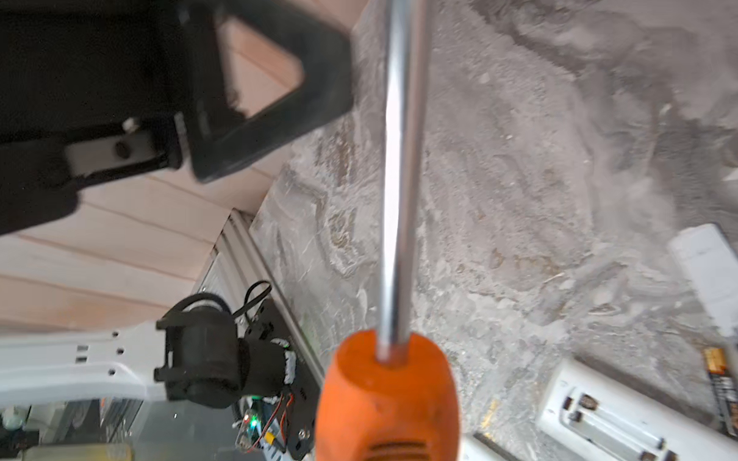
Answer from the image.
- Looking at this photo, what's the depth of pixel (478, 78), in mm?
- Approximately 406 mm.
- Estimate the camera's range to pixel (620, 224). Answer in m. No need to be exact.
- Approximately 0.28 m.
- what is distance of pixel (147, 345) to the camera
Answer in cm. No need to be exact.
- Approximately 37 cm.
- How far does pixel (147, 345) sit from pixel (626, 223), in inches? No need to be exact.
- Approximately 16 in.
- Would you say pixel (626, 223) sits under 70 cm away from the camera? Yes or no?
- Yes.
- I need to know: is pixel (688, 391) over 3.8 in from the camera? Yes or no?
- Yes.
